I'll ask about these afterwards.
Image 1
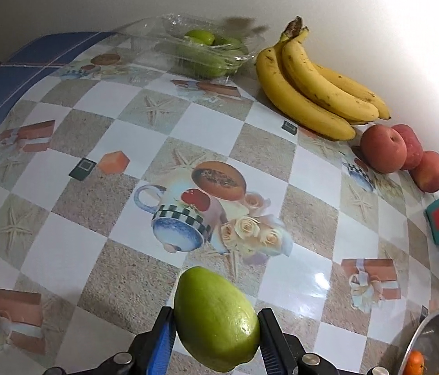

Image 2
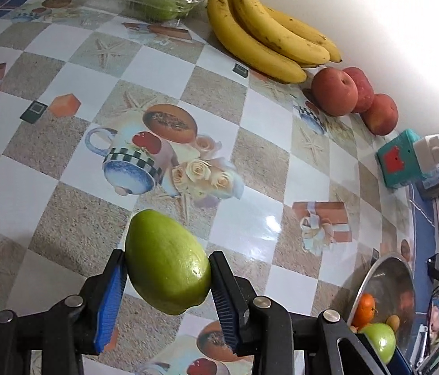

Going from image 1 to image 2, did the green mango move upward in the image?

yes

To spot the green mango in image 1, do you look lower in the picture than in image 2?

yes

